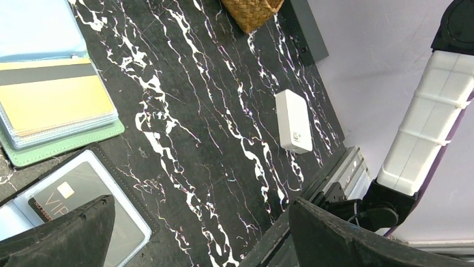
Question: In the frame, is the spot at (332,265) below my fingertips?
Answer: Yes.

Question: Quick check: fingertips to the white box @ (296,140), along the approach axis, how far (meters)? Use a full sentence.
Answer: Ignoring sideways offset, the white box @ (296,140) is ahead of the fingertips along the approach axis by 0.269 m.

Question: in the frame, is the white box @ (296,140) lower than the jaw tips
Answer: No.

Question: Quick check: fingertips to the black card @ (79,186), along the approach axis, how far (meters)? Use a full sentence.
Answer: Ignoring sideways offset, the black card @ (79,186) is ahead of the fingertips along the approach axis by 0.057 m.

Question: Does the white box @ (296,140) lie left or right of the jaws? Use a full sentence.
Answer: Relative to the gripper, the white box @ (296,140) is on the right.

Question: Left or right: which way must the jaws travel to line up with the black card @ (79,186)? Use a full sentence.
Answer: Horizontally, the black card @ (79,186) is offset from the gripper to the left.

